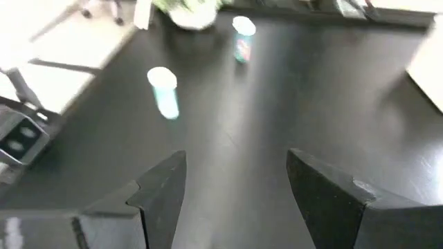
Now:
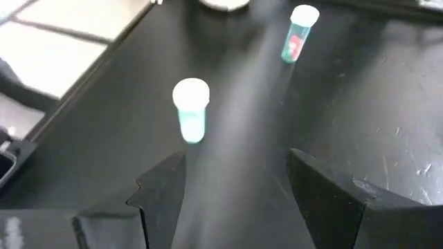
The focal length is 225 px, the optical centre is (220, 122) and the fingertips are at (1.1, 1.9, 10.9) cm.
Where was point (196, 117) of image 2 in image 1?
[168, 94]
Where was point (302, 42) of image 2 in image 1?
[248, 45]
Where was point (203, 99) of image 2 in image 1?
[171, 81]
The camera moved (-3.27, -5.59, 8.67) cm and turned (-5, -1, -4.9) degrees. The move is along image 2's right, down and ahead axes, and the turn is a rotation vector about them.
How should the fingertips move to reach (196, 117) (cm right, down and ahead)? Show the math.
Same point in image 1: (168, 94)
Lens distortion: small
Without the rotation = (168, 94) rotated by (5, 1, 4.9) degrees = (175, 70)
Disparity in y = 70 - 117 = -47 px
Pixels from centre = 70 - 122 = -52 px
Depth = (focal length * move down - pixels from centre * move ahead) / disparity = (225 * (-5.59) - (-52) * 8.67) / (-47) = (-1257.75 - (-450.84)) / (-47) = -806.91 / (-47) = 17.2 cm
Right of the camera = (x - centre x) * depth / focal length = (196 - 220) * 17.2 / 225 = -1.8 cm
Down from the camera = (y - centre y) * depth / focal length = (117 - 122) * 17.2 / 225 = -0.4 cm
Offset = (right, down, depth) - fingertips = (-1.8, -0.4, 17.2) - (1.1, 1.9, 10.9) = (-2.9, -2.3, 6.3) cm
Between the fingers? no
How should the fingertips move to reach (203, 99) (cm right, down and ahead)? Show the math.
Same point in image 1: (171, 81)
Lens distortion: small
Without the rotation = (171, 81) rotated by (5, 1, 4.9) degrees = (179, 57)
Disparity in y = 57 - 99 = -42 px
Pixels from centre = 57 - 122 = -65 px
Depth = (focal length * move down - pixels from centre * move ahead) / disparity = (225 * (-5.59) - (-65) * 8.67) / (-42) = (-1257.75 - (-563.55)) / (-42) = -694.2 / (-42) = 16.5 cm
Right of the camera = (x - centre x) * depth / focal length = (203 - 220) * 16.5 / 225 = -1.2 cm
Down from the camera = (y - centre y) * depth / focal length = (99 - 122) * 16.5 / 225 = -1.7 cm
Offset = (right, down, depth) - fingertips = (-1.2, -1.7, 16.5) - (1.1, 1.9, 10.9) = (-2.3, -3.6, 5.6) cm
Between the fingers? no
